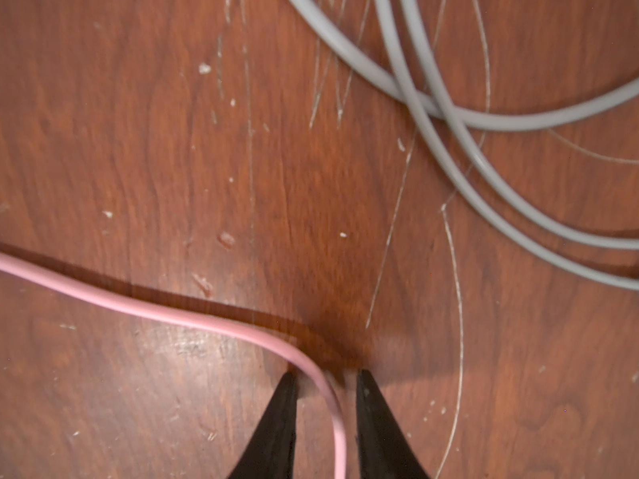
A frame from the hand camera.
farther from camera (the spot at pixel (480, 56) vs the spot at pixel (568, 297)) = spot at pixel (568, 297)
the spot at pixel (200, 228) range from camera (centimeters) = 8.1
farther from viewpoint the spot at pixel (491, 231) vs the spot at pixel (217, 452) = spot at pixel (217, 452)
